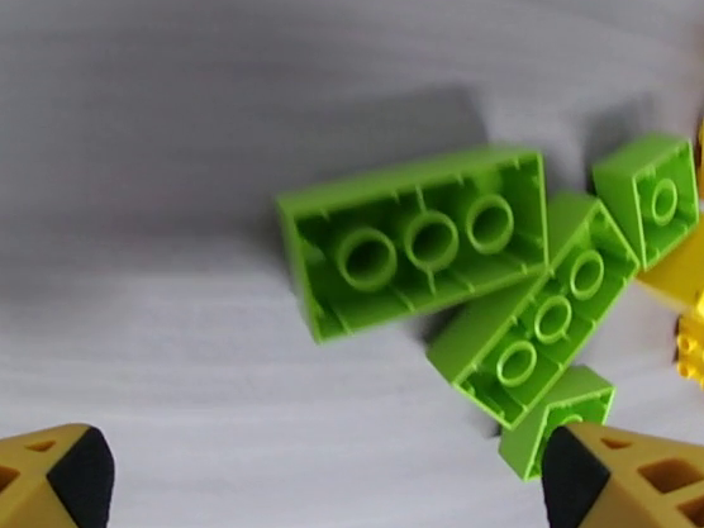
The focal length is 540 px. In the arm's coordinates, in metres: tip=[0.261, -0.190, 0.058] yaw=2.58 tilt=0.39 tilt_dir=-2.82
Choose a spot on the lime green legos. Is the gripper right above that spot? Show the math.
Lime green legos: at (413, 241)
Spot straight below the gripper: (265, 365)
Gap right in the image ~ 0.033 m
Gap up in the image ~ 0.036 m
Image right, in the arm's axes = (cos(yaw), sin(yaw)) = (cos(2.58), sin(2.58)) = (-0.846, 0.533)
Image up, in the arm's axes = (-sin(yaw), cos(yaw)) = (-0.533, -0.846)
Move = gap right * image right + gap up * image up = 0.033 * (-0.846, 0.533) + 0.036 * (-0.533, -0.846) = (-0.047, -0.013) m
Goal = tip + move = (0.261, -0.190) + (-0.047, -0.013) = (0.214, -0.203) m
Length of the move = sqrt((-0.047)**2 + (-0.013)**2) = 0.049 m
Lined up (within 0.02 m)? 0.049 >= 0.02, so no
